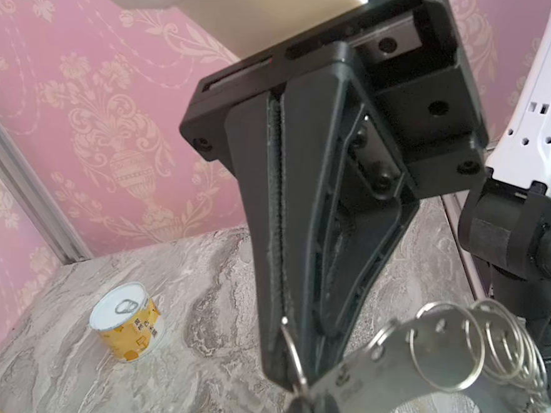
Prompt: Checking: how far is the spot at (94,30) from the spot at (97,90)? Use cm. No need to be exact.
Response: 9

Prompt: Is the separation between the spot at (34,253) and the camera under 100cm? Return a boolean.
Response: True

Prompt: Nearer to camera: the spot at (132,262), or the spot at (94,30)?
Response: spot at (94,30)

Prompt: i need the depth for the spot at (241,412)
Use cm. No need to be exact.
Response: 47

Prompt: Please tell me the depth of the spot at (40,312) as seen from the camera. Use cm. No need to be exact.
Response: 76

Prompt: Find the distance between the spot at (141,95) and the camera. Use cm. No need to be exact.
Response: 71

